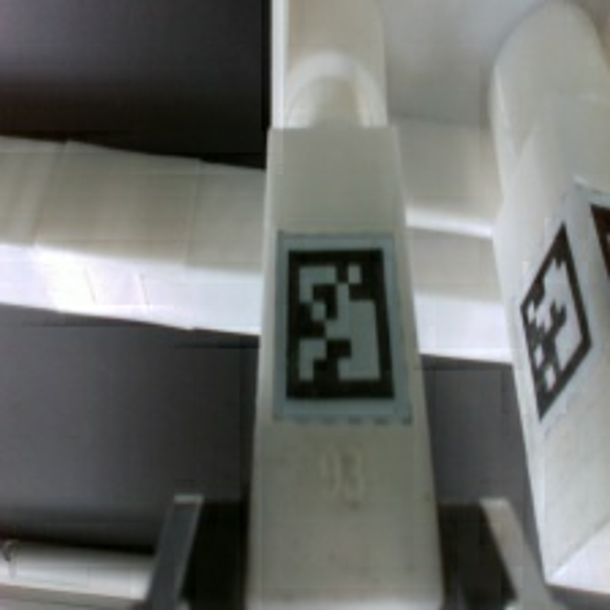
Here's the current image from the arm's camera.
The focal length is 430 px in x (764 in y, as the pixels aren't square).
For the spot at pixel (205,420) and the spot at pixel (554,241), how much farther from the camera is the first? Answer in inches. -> Estimated 5.9 inches.
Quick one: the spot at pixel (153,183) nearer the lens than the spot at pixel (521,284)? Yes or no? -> No.
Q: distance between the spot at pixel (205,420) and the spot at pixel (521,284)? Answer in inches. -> Looks like 7.3 inches.
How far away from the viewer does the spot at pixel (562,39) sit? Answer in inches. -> Estimated at 5.1 inches.
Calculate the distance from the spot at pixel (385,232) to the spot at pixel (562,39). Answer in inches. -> Just about 3.4 inches.
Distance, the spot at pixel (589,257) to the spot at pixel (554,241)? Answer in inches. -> roughly 0.4 inches
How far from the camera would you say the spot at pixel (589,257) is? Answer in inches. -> 3.6 inches from the camera.
